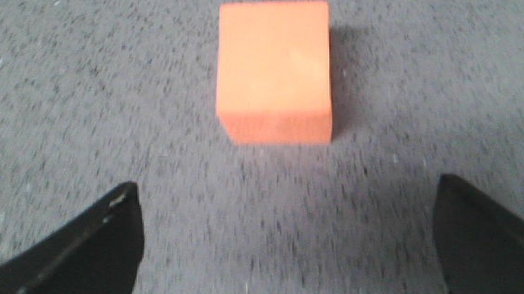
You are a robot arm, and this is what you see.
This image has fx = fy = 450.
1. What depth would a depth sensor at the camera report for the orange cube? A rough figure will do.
Approximately 23 cm
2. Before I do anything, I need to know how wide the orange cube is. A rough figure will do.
Approximately 6 cm
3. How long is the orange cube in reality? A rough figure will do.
Approximately 8 cm
